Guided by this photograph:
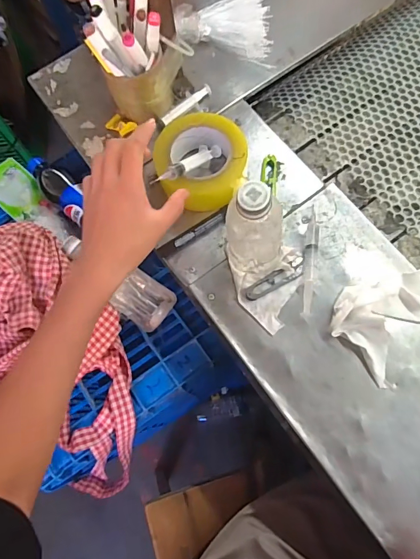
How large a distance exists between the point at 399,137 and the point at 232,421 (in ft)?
2.791

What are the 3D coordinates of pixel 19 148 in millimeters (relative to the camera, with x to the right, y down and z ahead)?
(-627, -431, 1288)

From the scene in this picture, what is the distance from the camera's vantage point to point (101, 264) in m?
0.388

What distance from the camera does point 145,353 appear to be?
59.4 cm

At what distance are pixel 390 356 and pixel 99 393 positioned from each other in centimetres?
40.6

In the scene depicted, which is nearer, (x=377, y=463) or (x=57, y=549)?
(x=377, y=463)

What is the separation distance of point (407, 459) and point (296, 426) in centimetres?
12.5

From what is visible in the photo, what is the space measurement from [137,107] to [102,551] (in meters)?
1.160

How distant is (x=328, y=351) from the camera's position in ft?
1.551

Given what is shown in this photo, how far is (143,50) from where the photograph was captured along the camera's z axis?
0.491 metres

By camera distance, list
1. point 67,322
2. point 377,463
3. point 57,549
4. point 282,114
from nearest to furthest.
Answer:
point 67,322
point 377,463
point 282,114
point 57,549

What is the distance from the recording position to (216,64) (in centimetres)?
61.7

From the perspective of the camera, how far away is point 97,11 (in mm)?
430

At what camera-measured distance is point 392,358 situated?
18.39 inches

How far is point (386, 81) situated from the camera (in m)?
0.628

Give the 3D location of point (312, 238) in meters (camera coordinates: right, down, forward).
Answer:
(0.132, -0.053, 0.506)

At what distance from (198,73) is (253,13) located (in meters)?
0.122

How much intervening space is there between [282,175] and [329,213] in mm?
85

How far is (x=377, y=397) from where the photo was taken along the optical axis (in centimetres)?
45.3

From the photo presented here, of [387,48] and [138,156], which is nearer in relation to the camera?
[138,156]

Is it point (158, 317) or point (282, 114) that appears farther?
point (282, 114)

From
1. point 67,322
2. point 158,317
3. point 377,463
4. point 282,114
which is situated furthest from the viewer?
point 282,114

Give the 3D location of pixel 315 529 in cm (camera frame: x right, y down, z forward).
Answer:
(14.2, 33.7, 52.6)
